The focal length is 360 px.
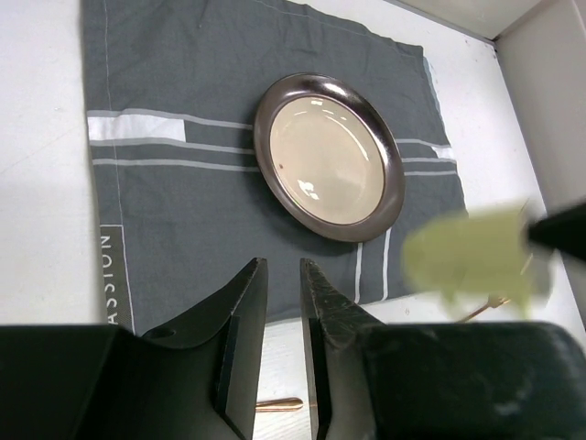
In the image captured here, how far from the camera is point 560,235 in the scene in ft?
0.980

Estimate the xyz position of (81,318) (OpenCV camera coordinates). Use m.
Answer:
(-0.173, 0.075, 0.287)

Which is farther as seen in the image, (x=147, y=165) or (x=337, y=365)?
(x=147, y=165)

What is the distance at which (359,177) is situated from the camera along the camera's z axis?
0.473 meters

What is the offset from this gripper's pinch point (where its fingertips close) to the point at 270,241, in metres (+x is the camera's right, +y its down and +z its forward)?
(-0.021, 0.001, 0.238)

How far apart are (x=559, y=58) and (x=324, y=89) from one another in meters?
0.643

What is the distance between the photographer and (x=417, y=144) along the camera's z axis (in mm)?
558

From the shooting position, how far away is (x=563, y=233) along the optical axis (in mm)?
297

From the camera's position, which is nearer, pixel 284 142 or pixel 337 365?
pixel 337 365

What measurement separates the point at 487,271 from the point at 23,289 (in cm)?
36.7

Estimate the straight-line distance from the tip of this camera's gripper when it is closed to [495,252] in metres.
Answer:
0.218

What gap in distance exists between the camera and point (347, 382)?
5.2 cm

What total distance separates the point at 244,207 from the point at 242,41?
0.211 m

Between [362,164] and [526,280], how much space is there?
0.257m

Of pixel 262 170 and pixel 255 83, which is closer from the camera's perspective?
pixel 262 170

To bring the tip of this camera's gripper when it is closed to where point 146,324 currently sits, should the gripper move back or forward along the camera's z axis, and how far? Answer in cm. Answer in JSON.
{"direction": "forward", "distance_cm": 15.4}

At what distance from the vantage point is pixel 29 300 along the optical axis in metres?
0.273

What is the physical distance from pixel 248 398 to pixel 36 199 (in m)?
0.283

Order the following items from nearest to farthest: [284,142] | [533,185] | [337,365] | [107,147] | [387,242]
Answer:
[337,365]
[107,147]
[284,142]
[387,242]
[533,185]

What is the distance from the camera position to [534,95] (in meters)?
0.811

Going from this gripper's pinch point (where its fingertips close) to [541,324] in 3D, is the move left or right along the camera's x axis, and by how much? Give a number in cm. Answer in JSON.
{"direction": "right", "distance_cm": 3.0}

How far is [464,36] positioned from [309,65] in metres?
0.484

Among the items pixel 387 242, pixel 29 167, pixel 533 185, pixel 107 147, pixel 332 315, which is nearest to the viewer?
pixel 332 315

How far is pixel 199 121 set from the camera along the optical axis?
377 mm

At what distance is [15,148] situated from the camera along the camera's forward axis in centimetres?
29.4

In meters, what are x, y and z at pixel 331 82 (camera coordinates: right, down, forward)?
(0.048, -0.186, 0.468)

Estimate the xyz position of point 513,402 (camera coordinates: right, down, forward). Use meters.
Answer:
(0.018, 0.015, 0.029)
